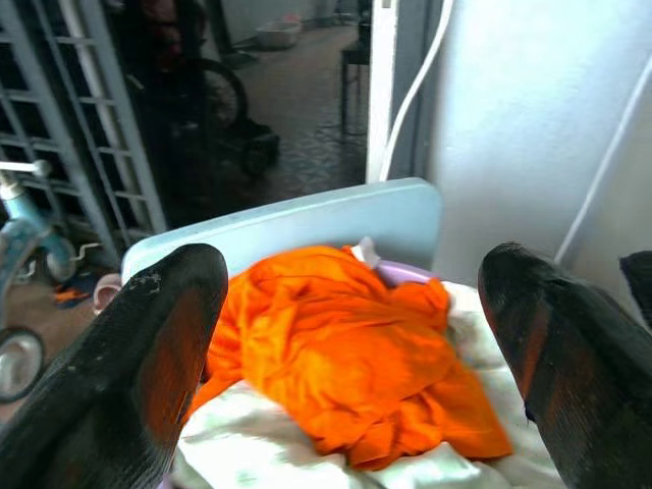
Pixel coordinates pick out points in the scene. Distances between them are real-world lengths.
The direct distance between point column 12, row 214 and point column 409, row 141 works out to 38.9 inches.
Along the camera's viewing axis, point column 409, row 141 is 31.1 inches out.
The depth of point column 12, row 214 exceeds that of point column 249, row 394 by 28.7 inches.
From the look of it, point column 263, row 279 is 15.7 inches from the camera.
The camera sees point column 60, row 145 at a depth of 40.1 inches.
